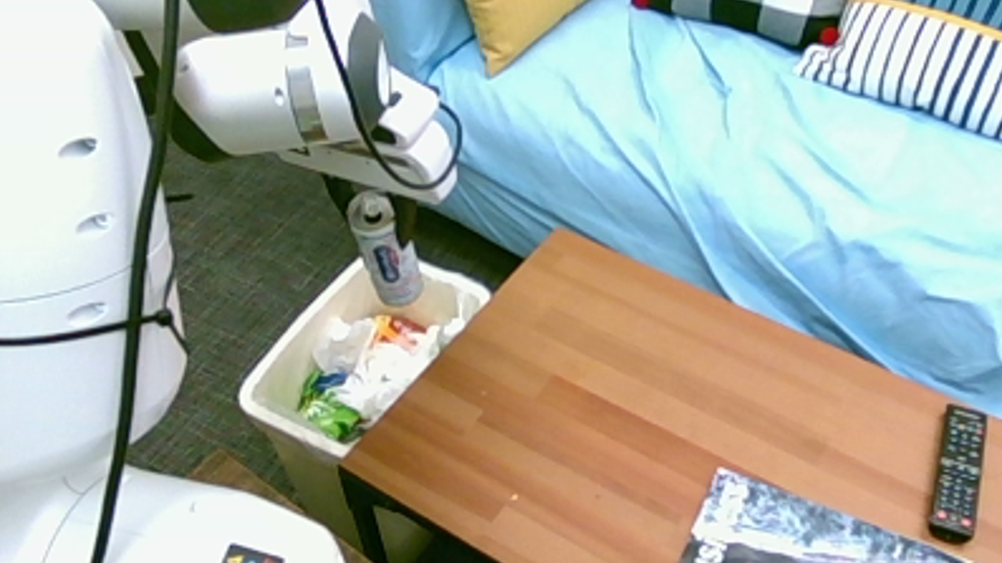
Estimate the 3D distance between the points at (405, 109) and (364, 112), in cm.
11.7
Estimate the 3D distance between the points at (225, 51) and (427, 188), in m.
0.236
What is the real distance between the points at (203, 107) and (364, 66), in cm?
12.6
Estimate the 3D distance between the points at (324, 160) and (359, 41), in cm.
23.1
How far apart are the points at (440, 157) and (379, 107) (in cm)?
13.7
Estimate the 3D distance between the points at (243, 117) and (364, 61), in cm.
10.3
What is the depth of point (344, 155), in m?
0.977
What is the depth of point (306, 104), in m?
0.781
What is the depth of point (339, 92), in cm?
77.9
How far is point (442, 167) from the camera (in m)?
0.945
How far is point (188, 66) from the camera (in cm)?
70.8
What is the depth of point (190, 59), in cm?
70.6
